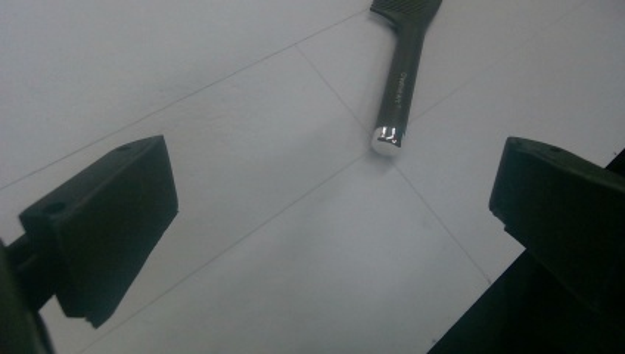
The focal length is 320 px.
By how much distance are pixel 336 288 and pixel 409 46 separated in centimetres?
16.7

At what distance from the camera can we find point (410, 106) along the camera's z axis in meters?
0.222

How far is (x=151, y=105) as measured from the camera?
0.194 metres

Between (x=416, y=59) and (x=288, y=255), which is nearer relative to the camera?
(x=288, y=255)

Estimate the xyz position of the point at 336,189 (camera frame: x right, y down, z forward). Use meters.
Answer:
(0.015, 0.007, 0.194)

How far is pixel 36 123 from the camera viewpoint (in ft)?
0.589

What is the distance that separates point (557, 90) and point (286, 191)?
9.00 inches

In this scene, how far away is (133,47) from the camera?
205 millimetres

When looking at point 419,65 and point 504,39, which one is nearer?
point 419,65

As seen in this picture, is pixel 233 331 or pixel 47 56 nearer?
pixel 233 331

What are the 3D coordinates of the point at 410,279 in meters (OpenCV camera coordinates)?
(0.056, 0.059, 0.183)

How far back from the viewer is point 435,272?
0.187m

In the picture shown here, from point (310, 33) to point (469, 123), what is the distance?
130mm

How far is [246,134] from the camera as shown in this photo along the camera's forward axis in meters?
0.197

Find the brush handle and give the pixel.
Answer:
(398, 81)

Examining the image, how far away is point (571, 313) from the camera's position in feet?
0.620

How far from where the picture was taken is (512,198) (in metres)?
0.083

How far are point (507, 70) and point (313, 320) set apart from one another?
234 mm
